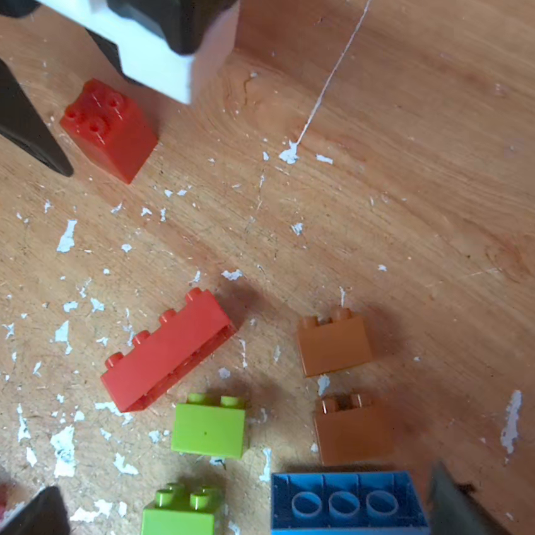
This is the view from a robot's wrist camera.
How far into the scene is the lime green brick at pixel x=209, y=423, counting from the camera? Round it.
19 cm
How far into the scene is the blue brick at pixel x=347, y=522, counting from the camera? Round it.
18 cm
How long is the lime green brick at pixel x=209, y=423 from one end to the other? Round it.
3 cm
Can you measure the lime green brick at pixel x=209, y=423 to the blue brick at pixel x=347, y=522? Round it.
7 cm
